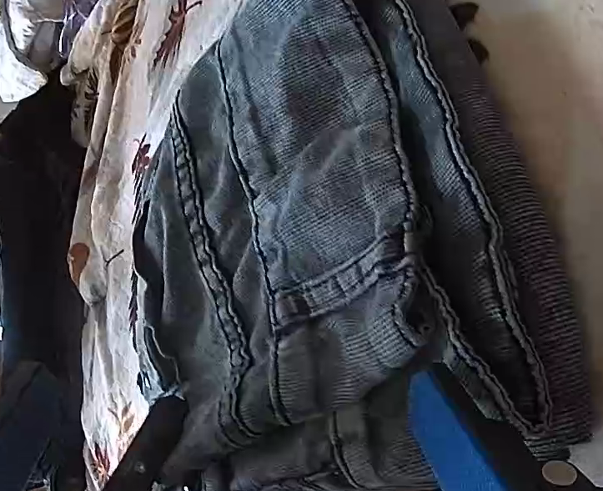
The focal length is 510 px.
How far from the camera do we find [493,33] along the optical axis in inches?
5.99

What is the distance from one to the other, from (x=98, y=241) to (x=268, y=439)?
1.513 feet

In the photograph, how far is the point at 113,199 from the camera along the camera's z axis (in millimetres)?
568

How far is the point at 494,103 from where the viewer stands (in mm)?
151

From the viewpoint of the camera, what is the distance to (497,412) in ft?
0.37

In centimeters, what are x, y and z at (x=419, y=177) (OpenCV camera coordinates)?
(3.4, -1.9, 14.2)

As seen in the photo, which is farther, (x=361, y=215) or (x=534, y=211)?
(x=361, y=215)

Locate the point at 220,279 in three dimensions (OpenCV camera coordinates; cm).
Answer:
(-3.1, 1.3, 19.5)

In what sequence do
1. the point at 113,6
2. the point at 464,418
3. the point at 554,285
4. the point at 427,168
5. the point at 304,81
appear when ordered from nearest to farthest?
the point at 464,418, the point at 554,285, the point at 427,168, the point at 304,81, the point at 113,6

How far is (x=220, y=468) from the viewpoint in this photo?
0.651ft

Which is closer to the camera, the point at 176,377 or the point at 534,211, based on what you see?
the point at 534,211

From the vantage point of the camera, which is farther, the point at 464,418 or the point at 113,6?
the point at 113,6

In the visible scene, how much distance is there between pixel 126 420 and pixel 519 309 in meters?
0.43

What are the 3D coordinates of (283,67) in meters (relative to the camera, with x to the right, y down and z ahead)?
(-0.005, -0.063, 0.174)

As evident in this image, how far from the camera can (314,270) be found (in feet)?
0.53

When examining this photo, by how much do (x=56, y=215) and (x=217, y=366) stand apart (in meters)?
0.67

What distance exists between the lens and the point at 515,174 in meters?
0.13

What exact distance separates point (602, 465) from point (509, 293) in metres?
0.06

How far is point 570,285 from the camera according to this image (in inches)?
4.95

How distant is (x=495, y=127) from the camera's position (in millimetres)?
135

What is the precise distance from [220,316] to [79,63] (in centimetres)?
75.6

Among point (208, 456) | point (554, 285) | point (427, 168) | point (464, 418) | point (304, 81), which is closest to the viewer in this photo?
point (464, 418)

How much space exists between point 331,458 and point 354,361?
0.04 m
